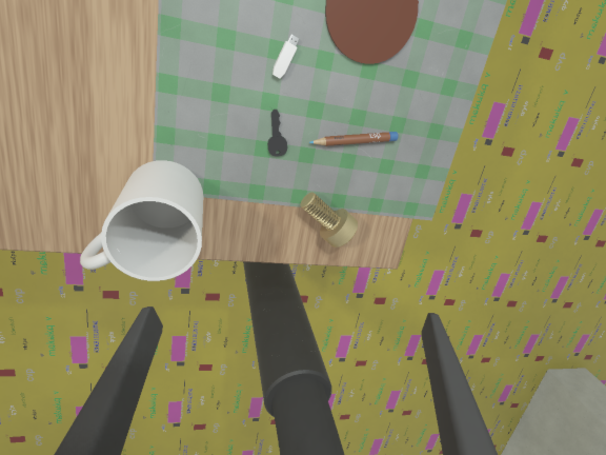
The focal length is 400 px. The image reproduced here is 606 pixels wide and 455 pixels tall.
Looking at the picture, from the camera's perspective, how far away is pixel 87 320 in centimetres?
109.0

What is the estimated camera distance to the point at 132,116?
34.7 centimetres

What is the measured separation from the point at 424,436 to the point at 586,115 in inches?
53.07

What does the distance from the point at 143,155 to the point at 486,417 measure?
1.846 m

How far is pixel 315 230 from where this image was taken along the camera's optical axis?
432 millimetres

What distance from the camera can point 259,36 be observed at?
1.118 feet

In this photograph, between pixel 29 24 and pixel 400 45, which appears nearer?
pixel 29 24

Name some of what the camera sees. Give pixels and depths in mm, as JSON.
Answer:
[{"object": "plug", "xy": [285, 56], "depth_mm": 344}, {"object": "pen", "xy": [357, 139], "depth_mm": 387}, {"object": "key", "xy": [277, 137], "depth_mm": 376}, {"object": "bolt", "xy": [331, 221], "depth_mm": 399}, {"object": "mug", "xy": [152, 225], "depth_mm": 386}, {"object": "coaster", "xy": [370, 18], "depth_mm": 349}]

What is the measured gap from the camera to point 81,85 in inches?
13.01

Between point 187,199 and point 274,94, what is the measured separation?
0.420ft

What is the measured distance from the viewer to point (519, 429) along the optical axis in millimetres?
1738

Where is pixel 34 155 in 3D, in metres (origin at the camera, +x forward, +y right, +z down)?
(0.345, -0.229, -0.061)

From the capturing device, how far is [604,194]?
1.285 meters

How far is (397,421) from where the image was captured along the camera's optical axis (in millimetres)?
1561

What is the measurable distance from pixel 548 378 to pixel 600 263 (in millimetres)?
538

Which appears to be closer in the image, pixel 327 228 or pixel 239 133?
pixel 239 133

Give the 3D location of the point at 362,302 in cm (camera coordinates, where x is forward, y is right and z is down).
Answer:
(126.4, 19.1, 24.2)
